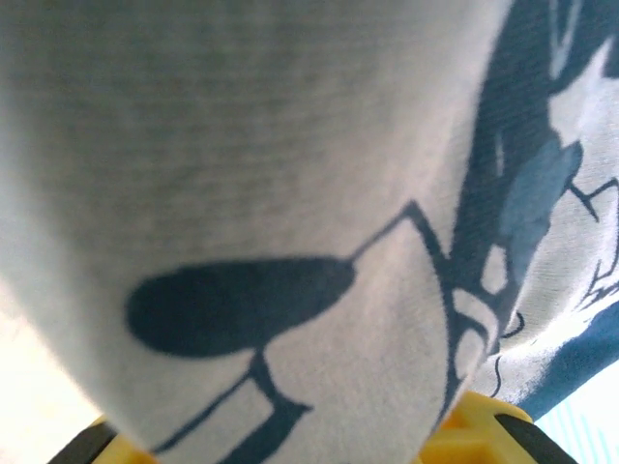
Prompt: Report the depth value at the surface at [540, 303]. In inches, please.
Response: 4.9in

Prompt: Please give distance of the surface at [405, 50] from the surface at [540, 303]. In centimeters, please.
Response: 10.5cm

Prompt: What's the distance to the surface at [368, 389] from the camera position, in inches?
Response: 2.6in

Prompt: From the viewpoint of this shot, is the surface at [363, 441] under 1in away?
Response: no

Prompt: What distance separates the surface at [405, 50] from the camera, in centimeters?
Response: 6.0cm

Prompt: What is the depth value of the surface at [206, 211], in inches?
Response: 2.2in

